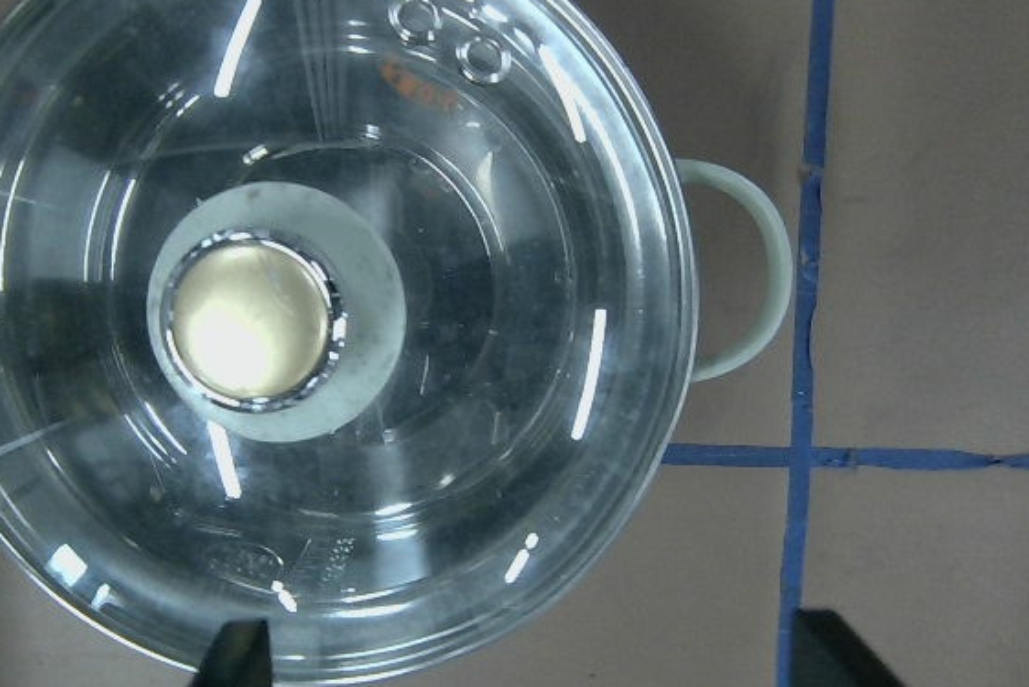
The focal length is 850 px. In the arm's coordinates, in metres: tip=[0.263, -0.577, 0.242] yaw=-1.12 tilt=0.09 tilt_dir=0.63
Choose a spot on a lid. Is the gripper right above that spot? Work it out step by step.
Lid: at (301, 277)
Where the gripper would land: (501, 463)
Gap right in the image ≈ -0.049 m
Gap up in the image ≈ 0.069 m
Image right, in the arm's axes = (cos(yaw), sin(yaw)) = (cos(-1.12), sin(-1.12)) = (0.436, -0.900)
Image up, in the arm's axes = (-sin(yaw), cos(yaw)) = (0.900, 0.436)
Move = gap right · image right + gap up · image up = -0.049 · (0.436, -0.900) + 0.069 · (0.900, 0.436) = (0.041, 0.074) m
Target = tip + move = (0.263, -0.577) + (0.041, 0.074) = (0.304, -0.503) m
Length of the move = √(0.041² + 0.074²) = 0.085 m
Lined up (within 0.02 m)? 0.085 ≥ 0.02, so no
